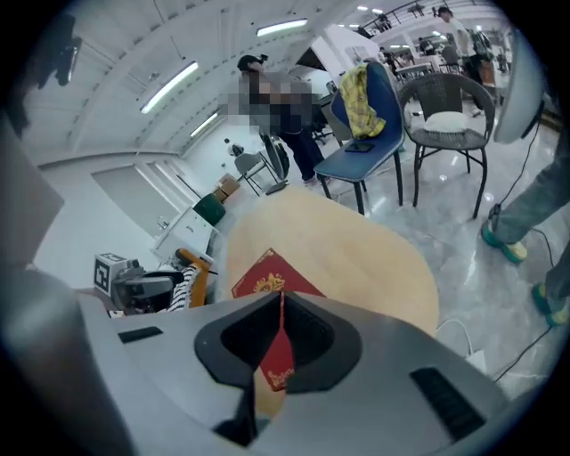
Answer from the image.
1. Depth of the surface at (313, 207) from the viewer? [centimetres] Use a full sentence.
The camera sees the surface at (313, 207) at a depth of 45.9 centimetres.
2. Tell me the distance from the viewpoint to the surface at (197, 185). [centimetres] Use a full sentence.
The range from the camera to the surface at (197, 185) is 437.9 centimetres.
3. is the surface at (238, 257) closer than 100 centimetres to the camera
Yes
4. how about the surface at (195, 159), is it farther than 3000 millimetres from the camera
Yes
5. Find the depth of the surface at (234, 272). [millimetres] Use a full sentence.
The depth of the surface at (234, 272) is 483 millimetres.
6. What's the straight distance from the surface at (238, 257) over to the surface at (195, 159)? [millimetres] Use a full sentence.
The vector from the surface at (238, 257) to the surface at (195, 159) has a length of 5793 millimetres.
